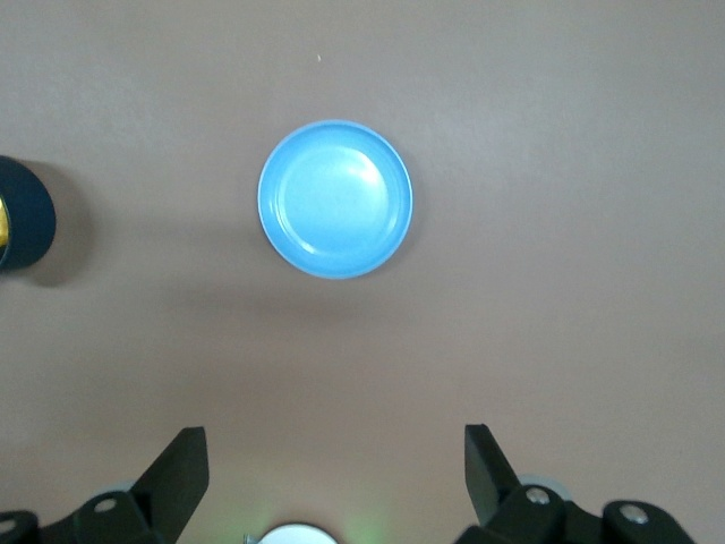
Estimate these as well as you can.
Q1. Can the hand, opened 9 centimetres, get around the light-blue plate?
A1. nope

Q2. Depth of the light-blue plate from the viewer? In centimeters, please.
A2. about 57.3 centimetres

